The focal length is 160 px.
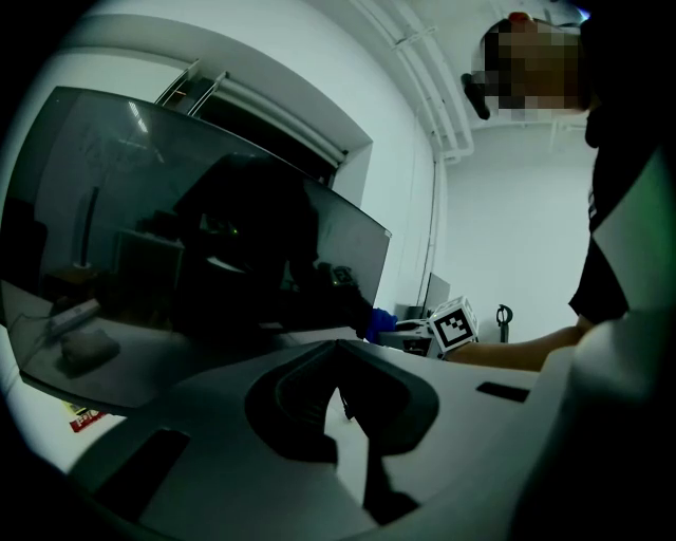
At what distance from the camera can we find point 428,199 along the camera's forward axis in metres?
1.314

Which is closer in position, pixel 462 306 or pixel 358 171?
pixel 462 306

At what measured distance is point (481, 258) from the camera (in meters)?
1.296

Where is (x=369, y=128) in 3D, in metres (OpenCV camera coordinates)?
(0.166, -0.684, 0.636)

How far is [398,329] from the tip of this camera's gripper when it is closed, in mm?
278

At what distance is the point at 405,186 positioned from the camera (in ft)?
3.070

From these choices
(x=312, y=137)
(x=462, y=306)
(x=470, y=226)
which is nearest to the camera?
(x=462, y=306)

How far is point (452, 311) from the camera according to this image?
22.0 cm

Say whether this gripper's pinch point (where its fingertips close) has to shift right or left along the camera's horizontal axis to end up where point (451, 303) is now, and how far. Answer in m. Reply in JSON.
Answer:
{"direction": "right", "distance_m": 0.199}

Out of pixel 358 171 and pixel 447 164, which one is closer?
pixel 358 171

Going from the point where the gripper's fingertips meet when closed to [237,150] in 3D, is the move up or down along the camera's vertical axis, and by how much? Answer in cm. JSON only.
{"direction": "up", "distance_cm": 17.8}

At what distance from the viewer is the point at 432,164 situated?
1.417 m

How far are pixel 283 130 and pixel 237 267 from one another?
2.435 ft

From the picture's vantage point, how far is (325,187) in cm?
21.8

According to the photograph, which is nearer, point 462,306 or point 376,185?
point 462,306

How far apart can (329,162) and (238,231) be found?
2.615 ft

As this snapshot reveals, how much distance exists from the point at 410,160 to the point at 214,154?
4.208ft

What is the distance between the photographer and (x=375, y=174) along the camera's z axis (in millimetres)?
693

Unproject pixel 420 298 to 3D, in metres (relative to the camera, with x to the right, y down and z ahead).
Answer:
(0.793, 0.302, 1.366)

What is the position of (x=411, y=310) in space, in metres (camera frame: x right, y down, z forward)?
(0.453, 0.264, 0.882)

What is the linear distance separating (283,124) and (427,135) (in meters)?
1.643

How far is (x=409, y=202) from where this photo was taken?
1.000m

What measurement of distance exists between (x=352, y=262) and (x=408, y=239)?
2.983 feet

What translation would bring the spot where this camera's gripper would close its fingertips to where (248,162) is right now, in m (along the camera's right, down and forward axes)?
(-0.104, -0.168, 0.034)

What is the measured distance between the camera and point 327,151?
717 mm

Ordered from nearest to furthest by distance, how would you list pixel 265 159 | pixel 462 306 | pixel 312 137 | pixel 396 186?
pixel 265 159 → pixel 462 306 → pixel 312 137 → pixel 396 186

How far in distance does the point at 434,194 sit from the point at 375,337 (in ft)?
5.567
